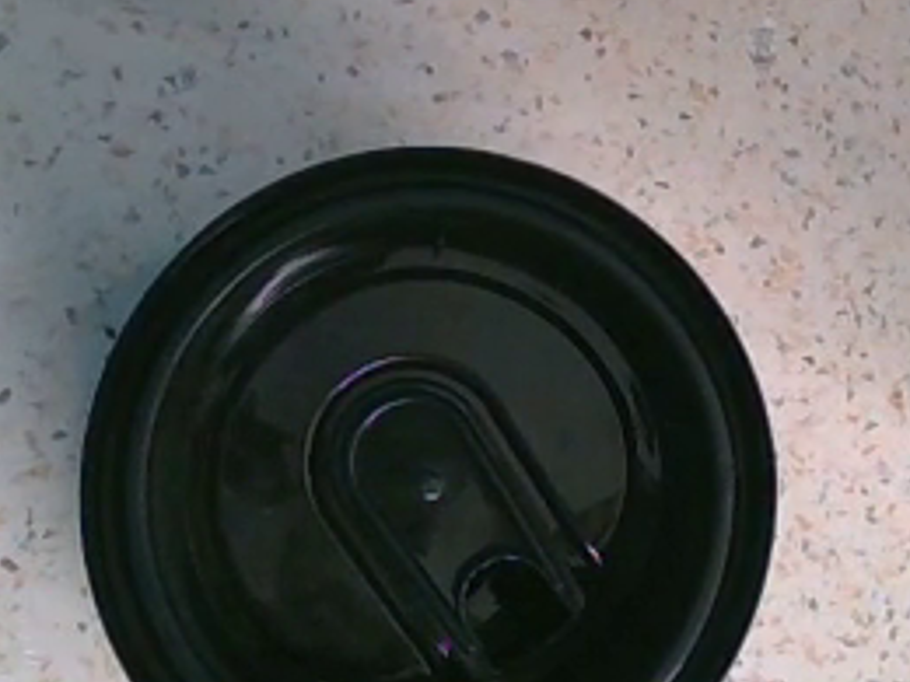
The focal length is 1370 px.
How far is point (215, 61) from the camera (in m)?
0.24
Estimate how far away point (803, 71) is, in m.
0.29
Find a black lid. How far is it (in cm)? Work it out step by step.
Location: (428, 459)
Endpoints: (85, 498), (771, 498)
Span in pixels = 771 - 85 = 686 px
True span ~ 9.3 cm
Distance from the camera = focal length * true span / span in pixels = 1370 * 9.3 / 686 = 18.6 cm
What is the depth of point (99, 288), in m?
0.23
